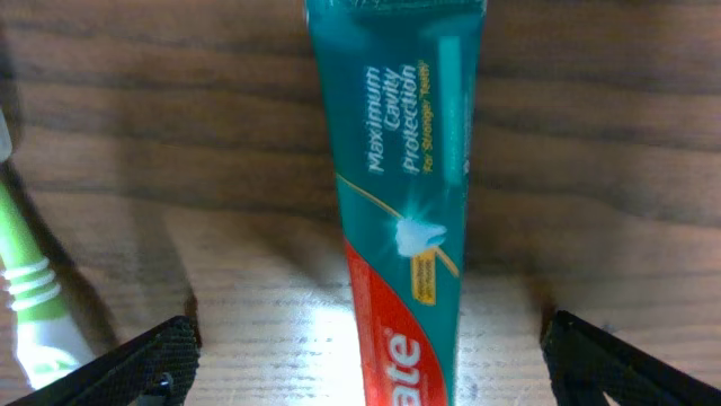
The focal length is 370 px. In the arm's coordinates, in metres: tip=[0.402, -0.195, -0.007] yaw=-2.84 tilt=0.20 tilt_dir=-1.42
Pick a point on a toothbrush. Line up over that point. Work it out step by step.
Toothbrush: at (53, 351)
Spot straight below the gripper: (359, 333)
Gap right in the image ≈ -0.070 m
Gap up in the image ≈ 0.003 m
Image right, in the arm's axes = (cos(yaw), sin(yaw)) = (cos(-2.84), sin(-2.84)) = (-0.955, -0.297)
Image up, in the arm's axes = (-sin(yaw), cos(yaw)) = (0.297, -0.955)
Move = gap right × image right + gap up × image up = -0.070 × (-0.955, -0.297) + 0.003 × (0.297, -0.955) = (0.068, 0.018) m
Target = tip + move = (0.402, -0.195) + (0.068, 0.018) = (0.470, -0.177) m
Length of the move = √(0.068² + 0.018²) = 0.070 m
Lined up already (within 0.02 m)? 0.070 ≥ 0.02, so no
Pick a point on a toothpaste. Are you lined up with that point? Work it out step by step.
Toothpaste: at (397, 46)
Spot straight below the gripper: (359, 333)
Gap right in the image ≈ 0.006 m
Gap up in the image ≈ 0.067 m
Image right, in the arm's axes = (cos(yaw), sin(yaw)) = (cos(-2.84), sin(-2.84)) = (-0.955, -0.297)
Image up, in the arm's axes = (-sin(yaw), cos(yaw)) = (0.297, -0.955)
Move = gap right × image right + gap up × image up = 0.006 × (-0.955, -0.297) + 0.067 × (0.297, -0.955) = (0.014, -0.066) m
Target = tip + move = (0.402, -0.195) + (0.014, -0.066) = (0.416, -0.261) m
Length of the move = √(0.014² + (-0.066)²) = 0.067 m
Lined up (within 0.02 m)? 0.067 ≥ 0.02, so no
